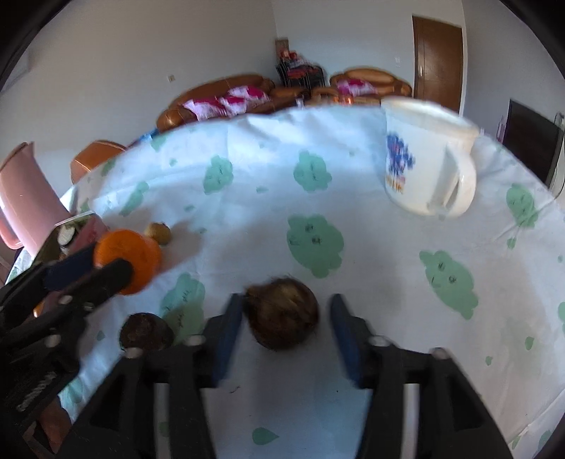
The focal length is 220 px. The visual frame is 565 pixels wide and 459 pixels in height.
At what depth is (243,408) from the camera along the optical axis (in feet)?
0.310

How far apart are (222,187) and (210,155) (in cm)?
6.5

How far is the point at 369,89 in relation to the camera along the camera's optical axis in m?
2.390

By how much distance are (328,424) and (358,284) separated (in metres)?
0.094

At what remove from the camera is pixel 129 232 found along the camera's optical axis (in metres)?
0.120

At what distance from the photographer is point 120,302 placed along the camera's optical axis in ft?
0.498

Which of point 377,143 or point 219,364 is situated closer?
point 219,364

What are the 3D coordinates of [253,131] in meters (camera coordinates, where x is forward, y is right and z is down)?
(0.268, -0.043, -0.153)

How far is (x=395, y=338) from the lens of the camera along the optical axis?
0.112 meters

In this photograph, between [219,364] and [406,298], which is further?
[406,298]

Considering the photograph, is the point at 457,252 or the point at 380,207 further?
the point at 380,207

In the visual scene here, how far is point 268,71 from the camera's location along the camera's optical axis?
303.5 cm

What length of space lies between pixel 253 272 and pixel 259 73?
13.343 ft

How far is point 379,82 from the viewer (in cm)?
242.2

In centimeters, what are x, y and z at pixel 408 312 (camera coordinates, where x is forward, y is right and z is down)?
(12.2, 8.2, 4.6)

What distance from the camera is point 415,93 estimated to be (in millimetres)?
2558

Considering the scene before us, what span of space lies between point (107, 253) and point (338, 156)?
0.837ft

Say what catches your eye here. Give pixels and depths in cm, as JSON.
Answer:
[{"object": "brown husked fruit", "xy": [282, 313], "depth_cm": 10.7}]
